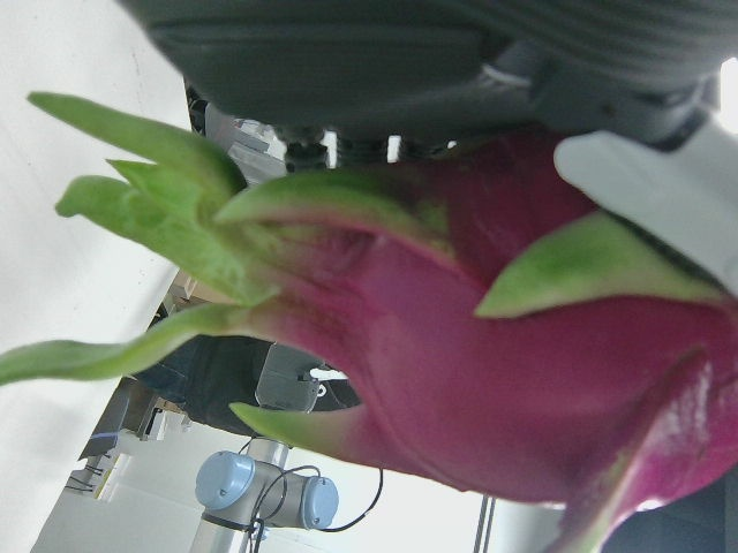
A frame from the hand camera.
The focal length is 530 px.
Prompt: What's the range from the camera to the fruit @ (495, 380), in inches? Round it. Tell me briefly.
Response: The estimated depth of the fruit @ (495, 380) from the camera is 4 in.

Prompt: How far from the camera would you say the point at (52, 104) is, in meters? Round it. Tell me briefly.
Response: The point at (52, 104) lies at roughly 0.13 m from the camera.

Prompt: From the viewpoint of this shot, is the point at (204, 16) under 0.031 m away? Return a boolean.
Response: false

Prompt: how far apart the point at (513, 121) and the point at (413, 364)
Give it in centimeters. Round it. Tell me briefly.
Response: The distance separating the point at (513, 121) and the point at (413, 364) is roughly 5 cm.

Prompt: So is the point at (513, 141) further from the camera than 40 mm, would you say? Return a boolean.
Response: true

